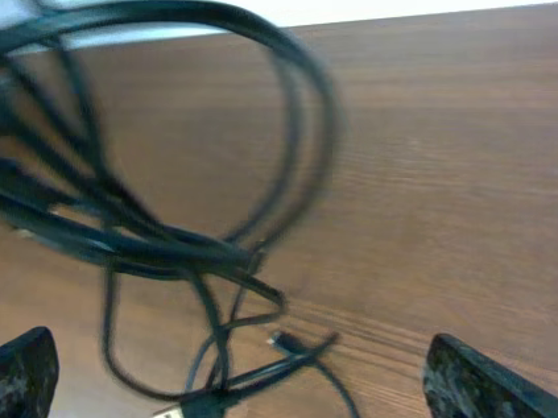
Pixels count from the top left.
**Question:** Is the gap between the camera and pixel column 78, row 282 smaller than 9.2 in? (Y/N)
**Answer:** N.

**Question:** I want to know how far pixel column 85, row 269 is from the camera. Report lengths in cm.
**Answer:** Roughly 51.3 cm.

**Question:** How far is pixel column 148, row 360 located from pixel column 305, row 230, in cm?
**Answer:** Roughly 20.8 cm.

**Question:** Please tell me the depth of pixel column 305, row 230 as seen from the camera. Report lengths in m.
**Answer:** Roughly 0.446 m.

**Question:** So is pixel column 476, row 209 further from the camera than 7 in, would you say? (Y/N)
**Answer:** Y.

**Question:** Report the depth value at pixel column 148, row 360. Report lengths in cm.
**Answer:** Roughly 42.8 cm.

